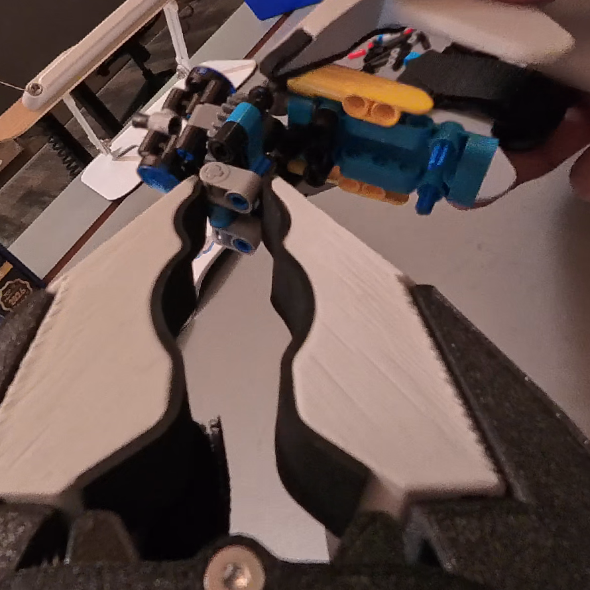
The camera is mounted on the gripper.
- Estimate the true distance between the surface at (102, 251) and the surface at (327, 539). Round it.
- 16 centimeters or so.
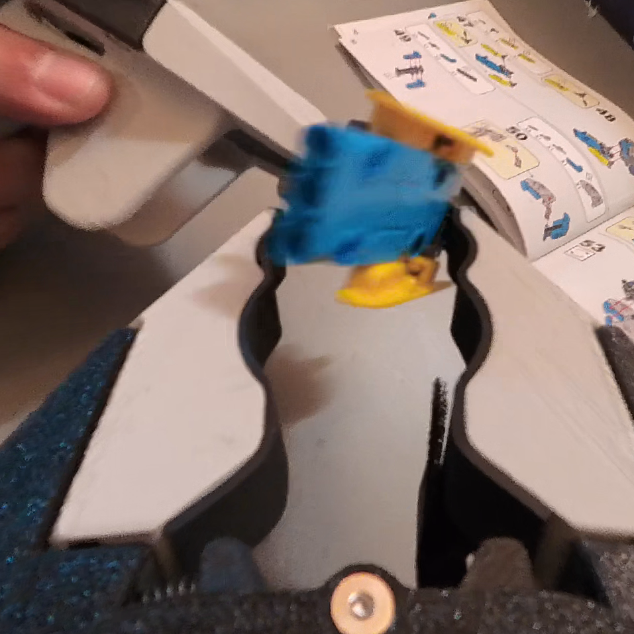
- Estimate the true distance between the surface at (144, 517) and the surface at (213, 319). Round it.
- 4 centimeters or so.
